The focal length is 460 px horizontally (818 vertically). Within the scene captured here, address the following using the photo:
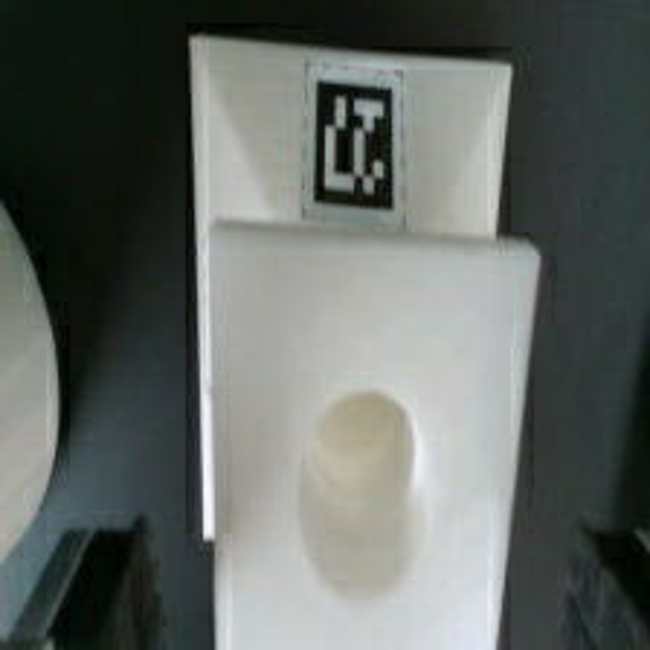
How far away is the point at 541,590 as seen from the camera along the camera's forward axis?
6.68 inches

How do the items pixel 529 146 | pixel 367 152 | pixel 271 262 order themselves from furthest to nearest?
pixel 529 146, pixel 367 152, pixel 271 262

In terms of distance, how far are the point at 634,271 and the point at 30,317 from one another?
0.19 metres

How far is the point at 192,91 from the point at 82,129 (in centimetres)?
3.5

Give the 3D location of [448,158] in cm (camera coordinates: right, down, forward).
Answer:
(3.2, -2.5, 12.6)

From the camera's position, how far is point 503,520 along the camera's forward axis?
0.283ft

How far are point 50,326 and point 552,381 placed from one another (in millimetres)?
162

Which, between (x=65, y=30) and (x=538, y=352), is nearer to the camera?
(x=65, y=30)

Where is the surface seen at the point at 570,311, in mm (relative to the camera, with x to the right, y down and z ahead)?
(78, -1, 150)

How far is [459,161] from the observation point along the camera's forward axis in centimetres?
12.6

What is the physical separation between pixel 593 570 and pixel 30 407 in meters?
0.15

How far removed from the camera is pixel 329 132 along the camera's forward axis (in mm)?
117

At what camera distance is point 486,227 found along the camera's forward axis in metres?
0.13

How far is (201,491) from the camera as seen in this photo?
0.518ft

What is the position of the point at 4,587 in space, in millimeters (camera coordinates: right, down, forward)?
(-116, 54, 162)

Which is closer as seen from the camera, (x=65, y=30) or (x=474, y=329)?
(x=474, y=329)

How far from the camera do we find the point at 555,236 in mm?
145

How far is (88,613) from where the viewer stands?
0.222 feet

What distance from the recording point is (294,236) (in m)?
0.08

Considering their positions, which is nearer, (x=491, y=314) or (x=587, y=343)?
(x=491, y=314)

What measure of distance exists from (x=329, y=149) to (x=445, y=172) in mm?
33

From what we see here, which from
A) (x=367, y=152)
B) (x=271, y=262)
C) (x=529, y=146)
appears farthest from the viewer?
(x=529, y=146)

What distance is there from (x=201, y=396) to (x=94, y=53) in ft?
0.21
